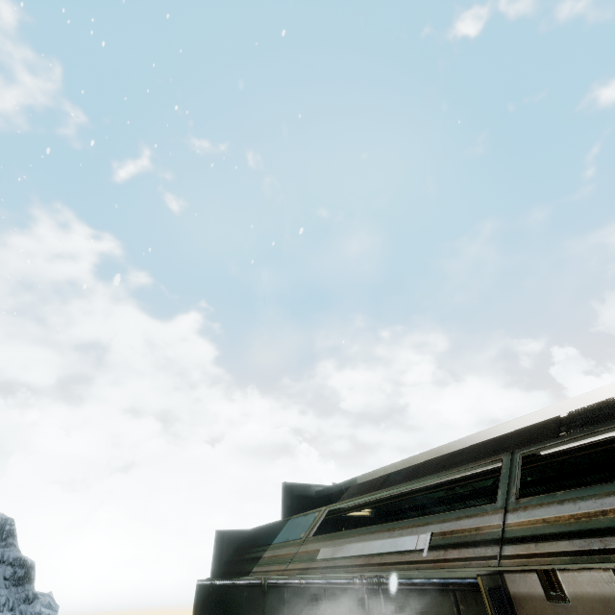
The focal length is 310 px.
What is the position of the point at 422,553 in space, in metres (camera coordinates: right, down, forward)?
(1.11, 2.38, 2.97)

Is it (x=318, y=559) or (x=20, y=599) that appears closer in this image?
(x=318, y=559)

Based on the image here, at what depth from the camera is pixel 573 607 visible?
188 cm

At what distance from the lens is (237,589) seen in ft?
16.7

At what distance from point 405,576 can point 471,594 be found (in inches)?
24.5

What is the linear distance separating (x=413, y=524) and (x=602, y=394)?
10.7 ft

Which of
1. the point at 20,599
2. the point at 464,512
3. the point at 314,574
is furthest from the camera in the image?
the point at 20,599

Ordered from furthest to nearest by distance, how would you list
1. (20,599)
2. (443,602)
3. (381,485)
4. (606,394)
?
(20,599), (381,485), (606,394), (443,602)

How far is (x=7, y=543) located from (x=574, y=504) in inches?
552

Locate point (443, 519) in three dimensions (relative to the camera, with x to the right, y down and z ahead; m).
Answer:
(1.39, 2.17, 3.15)

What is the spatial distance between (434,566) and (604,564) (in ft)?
4.49

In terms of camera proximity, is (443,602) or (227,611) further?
(227,611)

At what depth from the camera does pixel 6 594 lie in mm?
8102

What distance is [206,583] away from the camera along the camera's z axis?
6312mm

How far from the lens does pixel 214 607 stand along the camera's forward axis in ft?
18.5

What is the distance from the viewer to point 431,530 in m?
3.13

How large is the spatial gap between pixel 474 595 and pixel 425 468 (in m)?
3.86

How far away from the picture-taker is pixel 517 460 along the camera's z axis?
3102mm

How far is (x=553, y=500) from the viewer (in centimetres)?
245

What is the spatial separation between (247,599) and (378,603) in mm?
3098

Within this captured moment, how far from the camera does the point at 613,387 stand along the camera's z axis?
4180 mm

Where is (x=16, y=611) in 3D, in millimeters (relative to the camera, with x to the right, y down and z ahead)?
(-7592, 7943, 8031)

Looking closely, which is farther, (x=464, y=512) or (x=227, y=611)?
(x=227, y=611)
